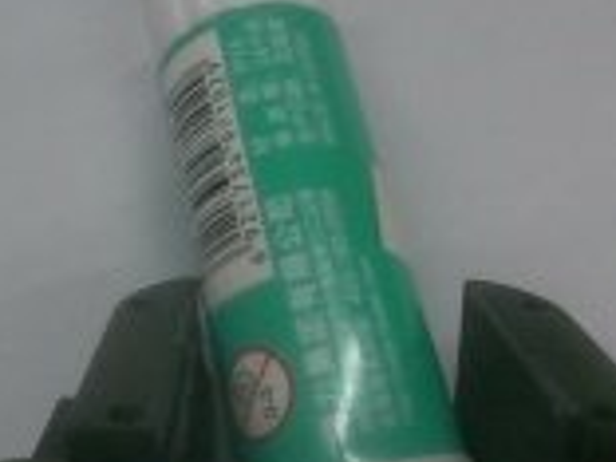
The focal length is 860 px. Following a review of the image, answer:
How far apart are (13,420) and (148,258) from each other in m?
0.028

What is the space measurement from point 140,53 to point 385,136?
0.039m

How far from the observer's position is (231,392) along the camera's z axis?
3.29 inches

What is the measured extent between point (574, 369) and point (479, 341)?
0.039 ft

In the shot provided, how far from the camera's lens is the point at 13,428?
0.106 m

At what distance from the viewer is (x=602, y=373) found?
0.075m

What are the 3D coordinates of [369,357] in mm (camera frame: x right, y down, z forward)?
(6, 12, 80)

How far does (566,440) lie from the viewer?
0.069 meters

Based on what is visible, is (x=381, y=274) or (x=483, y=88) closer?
(x=381, y=274)

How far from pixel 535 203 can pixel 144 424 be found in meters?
0.076

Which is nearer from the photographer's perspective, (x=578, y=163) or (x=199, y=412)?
(x=199, y=412)

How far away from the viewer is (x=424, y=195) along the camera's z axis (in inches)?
4.91

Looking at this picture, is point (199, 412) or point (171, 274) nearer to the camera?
point (199, 412)

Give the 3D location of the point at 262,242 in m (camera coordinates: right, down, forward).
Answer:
(-0.005, 0.001, 0.084)

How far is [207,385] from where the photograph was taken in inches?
3.50

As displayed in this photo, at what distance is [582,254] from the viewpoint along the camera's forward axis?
123 millimetres

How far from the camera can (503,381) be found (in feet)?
0.263

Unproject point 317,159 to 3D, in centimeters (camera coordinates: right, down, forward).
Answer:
(0.1, -0.7, 8.7)

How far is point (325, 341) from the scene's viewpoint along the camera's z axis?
80mm

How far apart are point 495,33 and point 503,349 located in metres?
0.070
